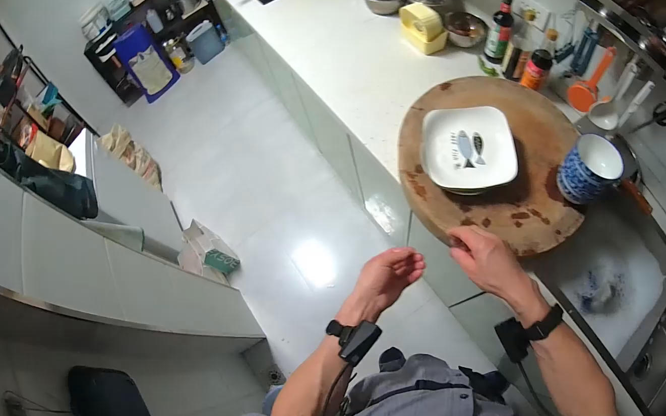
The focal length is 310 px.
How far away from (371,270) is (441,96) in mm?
472

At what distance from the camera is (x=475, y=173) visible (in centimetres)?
55.8

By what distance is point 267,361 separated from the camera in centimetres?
139.0

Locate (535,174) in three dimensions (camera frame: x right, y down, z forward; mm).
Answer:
(443, -74, 577)

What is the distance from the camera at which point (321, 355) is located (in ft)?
1.40

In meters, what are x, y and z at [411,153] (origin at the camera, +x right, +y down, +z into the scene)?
(0.172, -0.121, 0.663)

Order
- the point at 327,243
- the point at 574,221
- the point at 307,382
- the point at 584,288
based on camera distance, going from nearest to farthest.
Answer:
the point at 307,382, the point at 574,221, the point at 584,288, the point at 327,243

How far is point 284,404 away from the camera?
0.38 metres

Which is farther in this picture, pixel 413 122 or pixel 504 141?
pixel 413 122

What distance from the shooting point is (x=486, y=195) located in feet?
1.92

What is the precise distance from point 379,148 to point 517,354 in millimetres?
567

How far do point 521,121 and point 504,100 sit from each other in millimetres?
74

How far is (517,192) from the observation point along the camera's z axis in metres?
0.57

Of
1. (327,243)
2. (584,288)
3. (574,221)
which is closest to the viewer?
(574,221)

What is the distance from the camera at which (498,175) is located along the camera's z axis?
0.53 metres

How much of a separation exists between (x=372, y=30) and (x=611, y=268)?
1091 millimetres

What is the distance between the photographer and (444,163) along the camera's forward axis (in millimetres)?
594

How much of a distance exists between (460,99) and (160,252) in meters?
1.32

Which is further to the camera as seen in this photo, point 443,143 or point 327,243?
point 327,243

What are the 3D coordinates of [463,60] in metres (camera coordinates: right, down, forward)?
(0.389, -0.461, 0.819)

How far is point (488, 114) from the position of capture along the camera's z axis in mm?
572

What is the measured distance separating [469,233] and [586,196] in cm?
29.9

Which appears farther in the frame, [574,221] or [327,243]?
[327,243]
